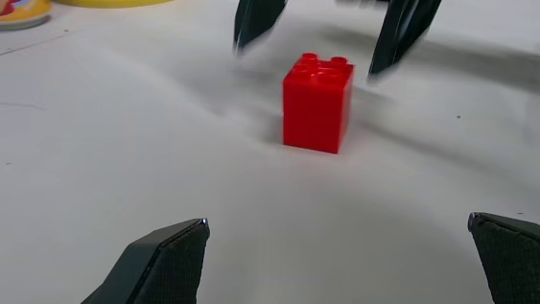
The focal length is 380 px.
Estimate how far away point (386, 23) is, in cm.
17.0
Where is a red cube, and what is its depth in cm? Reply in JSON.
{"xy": [316, 84], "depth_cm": 18.2}
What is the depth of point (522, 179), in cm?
19.2
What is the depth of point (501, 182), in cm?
18.9
